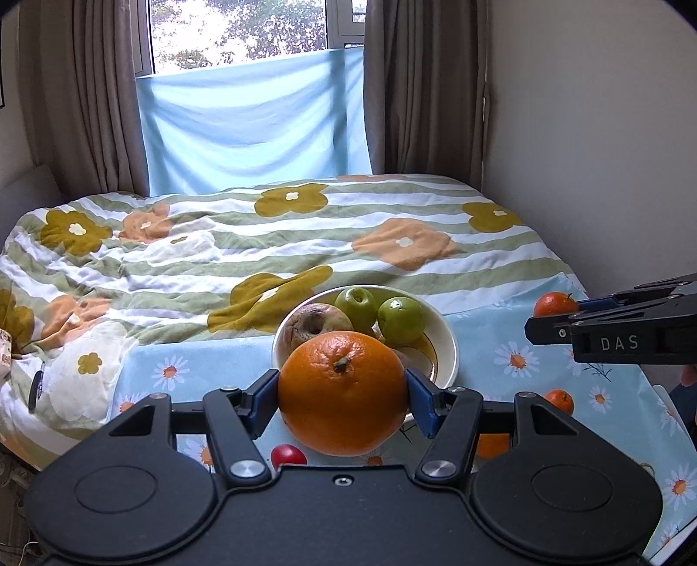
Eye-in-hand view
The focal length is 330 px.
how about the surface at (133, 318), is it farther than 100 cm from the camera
No.
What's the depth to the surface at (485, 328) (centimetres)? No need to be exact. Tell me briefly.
The surface at (485, 328) sits 40 cm from the camera.
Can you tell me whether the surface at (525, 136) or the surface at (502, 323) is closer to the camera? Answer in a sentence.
The surface at (525, 136) and the surface at (502, 323) differ in depth, and the closer of them is the surface at (502, 323).
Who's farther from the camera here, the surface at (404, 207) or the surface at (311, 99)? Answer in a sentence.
Depth comparison of the surface at (404, 207) and the surface at (311, 99): the farther is the surface at (311, 99).
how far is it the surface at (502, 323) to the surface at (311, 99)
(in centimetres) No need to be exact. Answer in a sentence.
The segment joining the surface at (502, 323) and the surface at (311, 99) has a length of 137 cm.
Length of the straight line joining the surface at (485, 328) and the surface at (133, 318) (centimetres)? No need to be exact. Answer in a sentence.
The segment joining the surface at (485, 328) and the surface at (133, 318) has a length of 78 cm.
